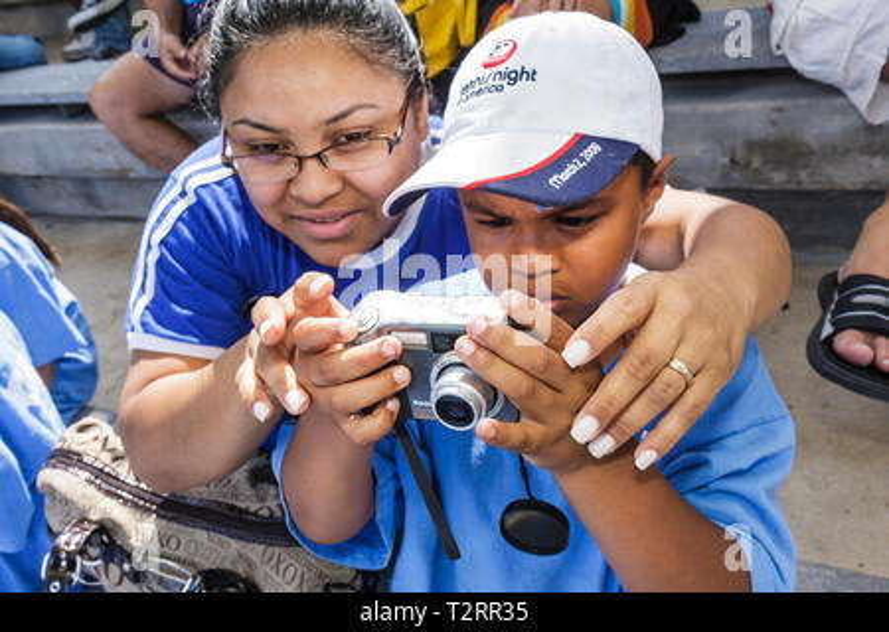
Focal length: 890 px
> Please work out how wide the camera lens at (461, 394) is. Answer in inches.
1.7 in or so.
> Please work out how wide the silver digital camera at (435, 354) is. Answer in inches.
4.2 in or so.
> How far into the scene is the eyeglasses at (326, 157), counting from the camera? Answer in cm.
It's roughly 71.0 cm from the lens.
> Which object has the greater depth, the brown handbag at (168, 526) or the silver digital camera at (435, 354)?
The brown handbag is the more distant one.
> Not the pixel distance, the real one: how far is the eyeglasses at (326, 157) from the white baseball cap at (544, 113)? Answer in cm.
I get 18.5 cm.
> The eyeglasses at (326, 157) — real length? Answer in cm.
I'd say 14.2 cm.
